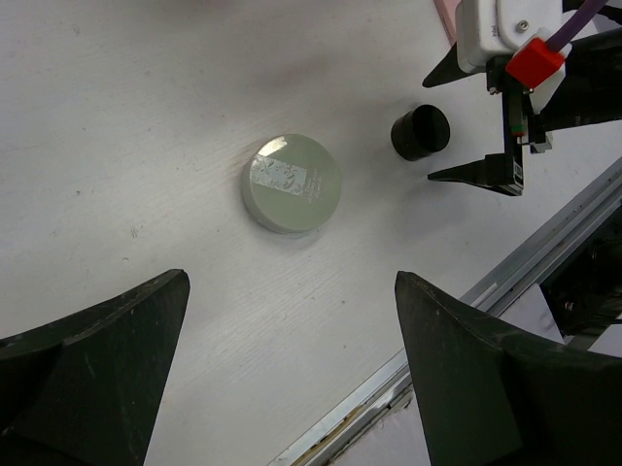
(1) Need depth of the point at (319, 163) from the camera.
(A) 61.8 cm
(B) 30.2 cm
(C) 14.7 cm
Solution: B
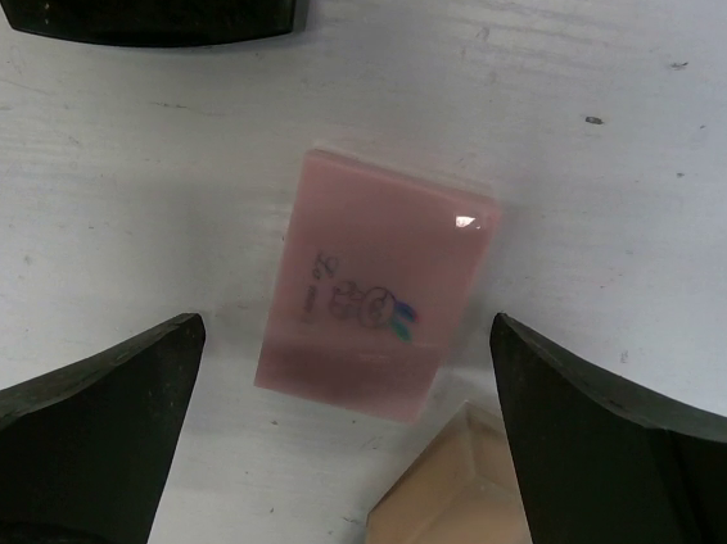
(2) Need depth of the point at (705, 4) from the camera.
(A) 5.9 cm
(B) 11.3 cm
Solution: B
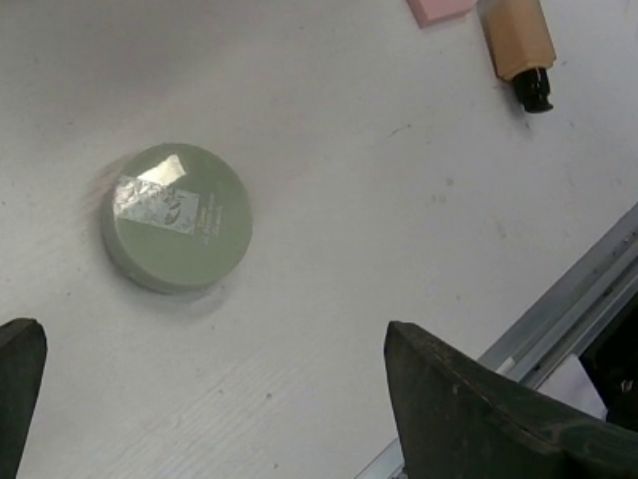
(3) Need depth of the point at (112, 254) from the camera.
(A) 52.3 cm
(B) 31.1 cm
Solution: B
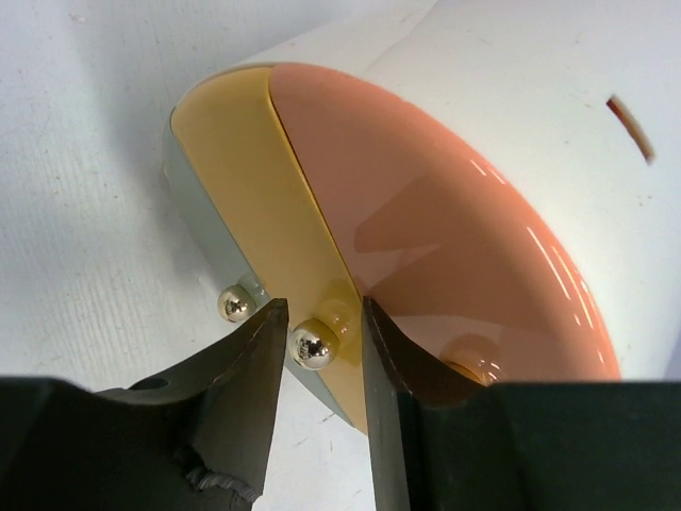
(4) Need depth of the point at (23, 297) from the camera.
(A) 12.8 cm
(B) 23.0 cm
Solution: B
